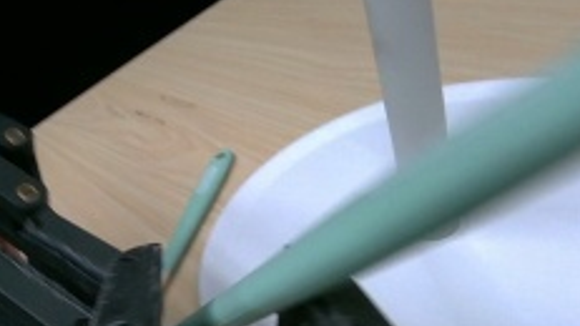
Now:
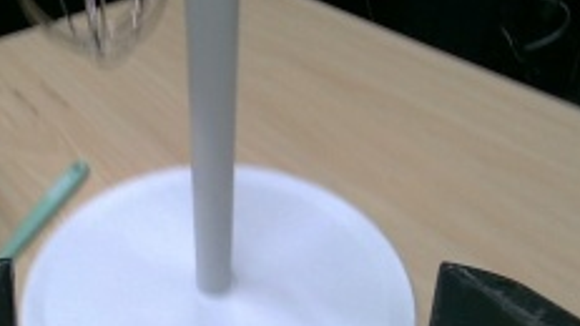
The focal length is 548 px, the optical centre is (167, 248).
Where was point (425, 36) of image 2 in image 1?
out of view
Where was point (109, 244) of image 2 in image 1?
[283, 218]
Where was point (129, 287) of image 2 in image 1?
hidden
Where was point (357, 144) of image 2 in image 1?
[564, 24]
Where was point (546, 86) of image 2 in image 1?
out of view
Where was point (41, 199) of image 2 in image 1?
[191, 197]
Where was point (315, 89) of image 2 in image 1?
out of view
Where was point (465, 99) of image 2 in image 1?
out of view
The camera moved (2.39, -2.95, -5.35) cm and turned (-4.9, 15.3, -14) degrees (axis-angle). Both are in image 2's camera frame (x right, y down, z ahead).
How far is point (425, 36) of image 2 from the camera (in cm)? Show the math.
Same point in image 1: out of view, so can't triangulate
Depth by eye ≈ 128.2 cm
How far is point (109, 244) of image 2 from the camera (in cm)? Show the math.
Same point in image 1: (283, 218)
Lens distortion: small
Without the rotation = (283, 218) rotated by (4.9, -15.3, 14) degrees = (146, 183)
Disparity in y = 183 - 244 = -61 px
Pixels from centre = 183 - 248 = -65 px
Depth = (focal length × move down - pixels from centre × move ahead) / disparity = (548 × (-2.95) - (-65) × (-5.35)) / (-61) = (-1616.6 - 347.75) / (-61) = -1964.35 / (-61) = 32.2 cm
